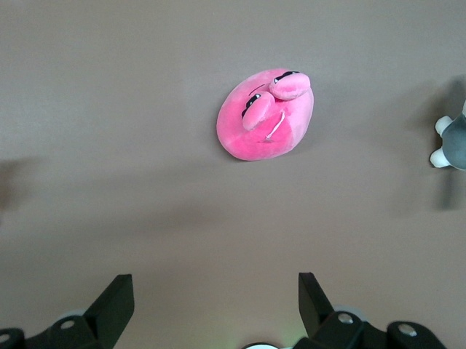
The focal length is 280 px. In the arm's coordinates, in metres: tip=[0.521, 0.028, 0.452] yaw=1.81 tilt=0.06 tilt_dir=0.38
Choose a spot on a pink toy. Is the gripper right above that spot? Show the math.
Pink toy: pixel (264, 115)
Where the gripper would land: (225, 166)
Gap right in the image ≈ 0.063 m
Gap up in the image ≈ 0.101 m
Image right, in the arm's axes = (cos(yaw), sin(yaw)) = (cos(1.81), sin(1.81)) = (-0.237, 0.972)
Image up, in the arm's axes = (-sin(yaw), cos(yaw)) = (-0.972, -0.237)
Move = gap right × image right + gap up × image up = 0.063 × (-0.237, 0.972) + 0.101 × (-0.972, -0.237) = (-0.113, 0.037) m
New position = tip + move = (0.521, 0.028) + (-0.113, 0.037) = (0.408, 0.065) m
Distance to move = √((-0.113)² + 0.037²) = 0.119 m
Lined up (within 0.02 m)? 0.119 ≥ 0.02, so no
